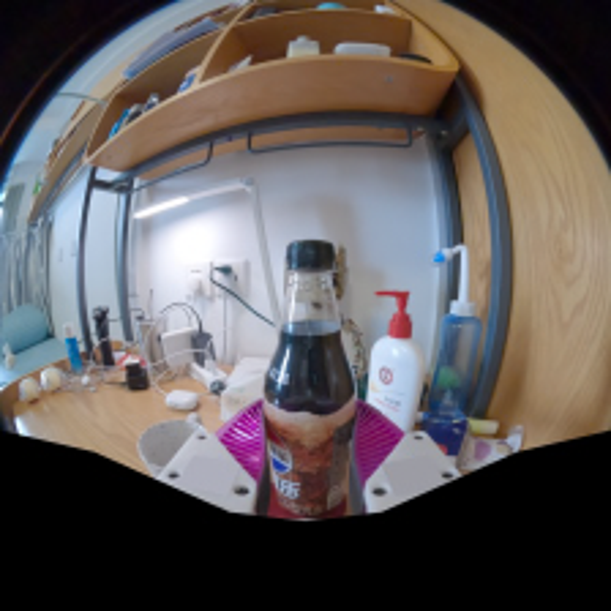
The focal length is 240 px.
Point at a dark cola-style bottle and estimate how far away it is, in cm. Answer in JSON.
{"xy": [309, 402], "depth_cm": 9.8}
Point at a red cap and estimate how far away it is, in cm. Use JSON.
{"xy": [399, 328], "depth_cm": 24.7}
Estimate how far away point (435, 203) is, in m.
0.43
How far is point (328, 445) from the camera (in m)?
0.10
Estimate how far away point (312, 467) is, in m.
0.10
